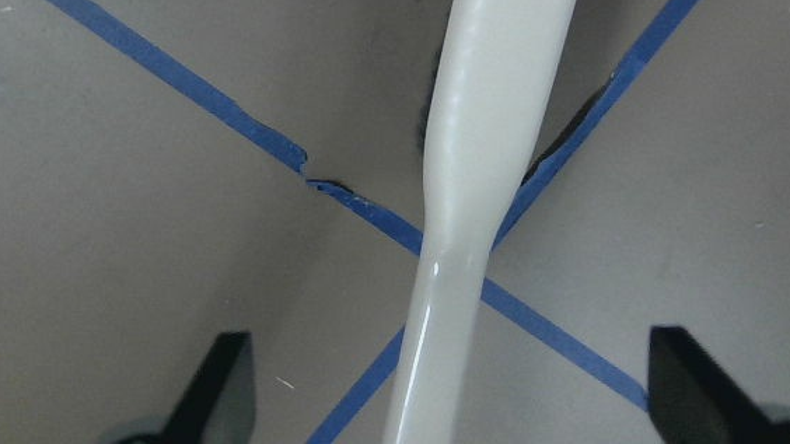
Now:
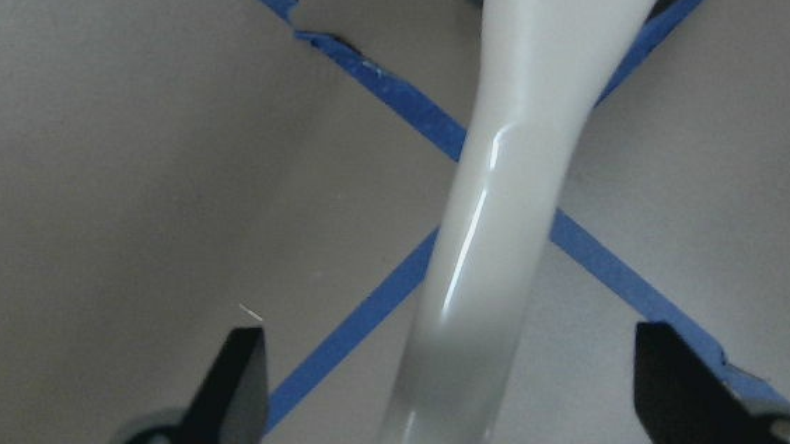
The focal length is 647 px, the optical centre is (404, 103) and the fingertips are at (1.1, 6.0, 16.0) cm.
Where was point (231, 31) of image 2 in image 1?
[261, 183]
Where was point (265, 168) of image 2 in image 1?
[290, 277]
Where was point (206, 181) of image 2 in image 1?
[248, 289]
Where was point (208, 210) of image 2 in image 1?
[250, 310]
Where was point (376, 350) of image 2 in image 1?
[380, 406]
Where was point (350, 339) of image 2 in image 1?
[360, 399]
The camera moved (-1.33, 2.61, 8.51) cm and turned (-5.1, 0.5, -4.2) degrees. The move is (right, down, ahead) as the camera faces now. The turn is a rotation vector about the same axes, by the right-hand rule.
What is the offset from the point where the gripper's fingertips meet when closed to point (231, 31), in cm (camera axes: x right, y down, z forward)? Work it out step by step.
In image 1: (261, 183)
Lens distortion: small
Corrected for the turn = (261, 183) rotated by (5.1, -0.5, 4.2) degrees = (253, 114)
Disparity in y = 114 − 31 = 83 px
Pixels from centre = 114 − 103 = 11 px
Depth = (focal length × move down − pixels from centre × move ahead) / disparity = (647 × 2.61 − 11 × 8.51) / 83 = (1688.67 − 93.61) / 83 = 1595.06 / 83 = 19.2 cm
Right of the camera = (x − centre x) × depth / focal length = (231 − 404) × 19.2 / 647 = -5.1 cm
Down from the camera = (y − centre y) × depth / focal length = (31 − 103) × 19.2 / 647 = -2.1 cm
Offset = (right, down, depth) − fingertips = (-5.1, -2.1, 19.2) − (1.1, 6.0, 16.0) = (-6.2, -8.1, 3.2) cm
Between the fingers? no
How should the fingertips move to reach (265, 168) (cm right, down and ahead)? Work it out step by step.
In image 1: (290, 277)
Lens distortion: small
Corrected for the turn = (290, 277) rotated by (5.1, -0.5, 4.2) degrees = (276, 208)
Disparity in y = 208 − 168 = 40 px
Pixels from centre = 208 − 103 = 105 px
Depth = (focal length × move down − pixels from centre × move ahead) / disparity = (647 × 2.61 − 105 × 8.51) / 40 = (1688.67 − 893.55) / 40 = 795.12 / 40 = 19.9 cm
Right of the camera = (x − centre x) × depth / focal length = (265 − 404) × 19.9 / 647 = -4.3 cm
Down from the camera = (y − centre y) × depth / focal length = (168 − 103) × 19.9 / 647 = 2.0 cm
Offset = (right, down, depth) − fingertips = (-4.3, 2.0, 19.9) − (1.1, 6.0, 16.0) = (-5.4, -4.0, 3.9) cm
Between the fingers? no
